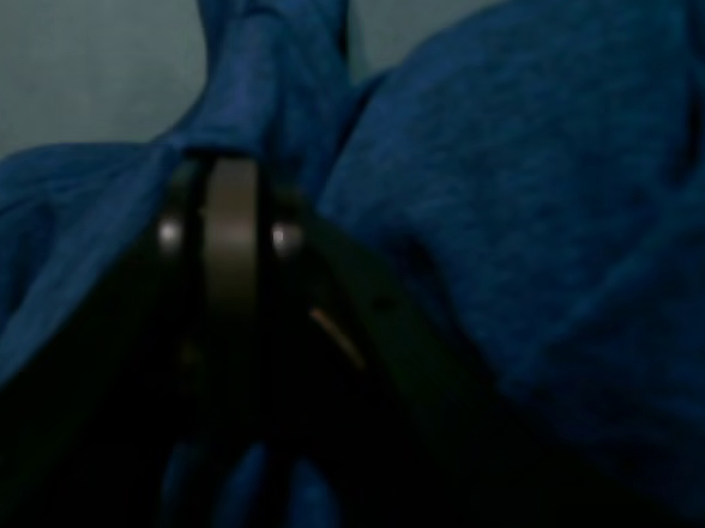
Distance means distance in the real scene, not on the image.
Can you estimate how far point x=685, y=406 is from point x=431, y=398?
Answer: It comes to 3.4 cm.
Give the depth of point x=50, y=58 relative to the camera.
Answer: Point x=50, y=58 sits about 26.5 cm away.
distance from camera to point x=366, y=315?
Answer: About 8.1 cm.
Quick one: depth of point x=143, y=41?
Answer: Its depth is about 21.6 cm.
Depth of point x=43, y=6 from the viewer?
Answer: It's roughly 27.2 cm from the lens.
